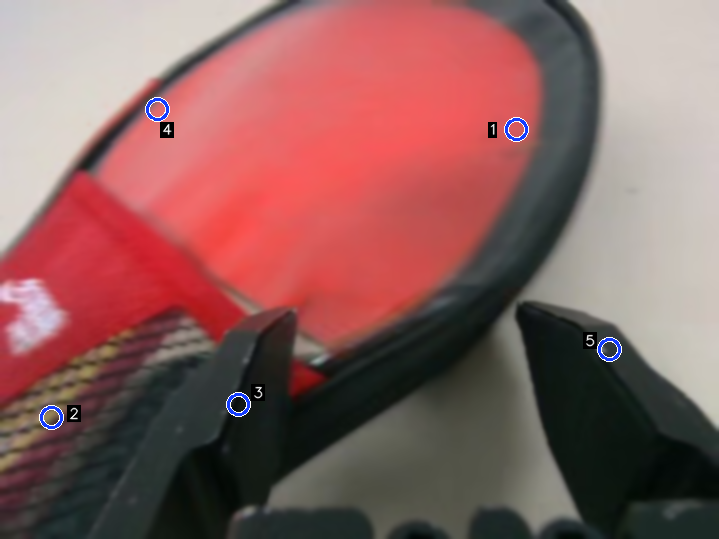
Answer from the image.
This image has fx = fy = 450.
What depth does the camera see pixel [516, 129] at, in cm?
11.6 cm

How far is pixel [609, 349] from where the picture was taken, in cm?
7.2 cm

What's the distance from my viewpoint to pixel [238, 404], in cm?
6.5 cm

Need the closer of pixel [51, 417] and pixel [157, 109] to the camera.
pixel [51, 417]

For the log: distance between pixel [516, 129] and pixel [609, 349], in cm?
6.6 cm

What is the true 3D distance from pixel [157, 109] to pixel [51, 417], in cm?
12.5 cm

